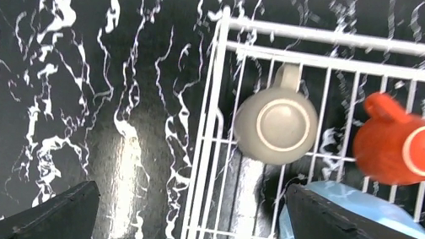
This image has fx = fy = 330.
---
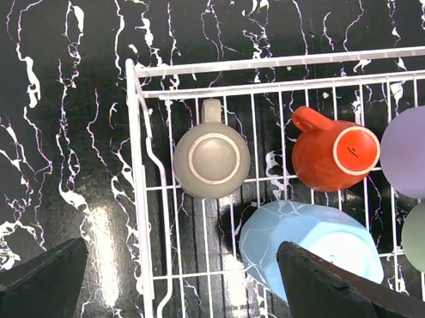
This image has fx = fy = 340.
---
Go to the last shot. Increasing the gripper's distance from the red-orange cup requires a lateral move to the left.
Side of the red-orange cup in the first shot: right.
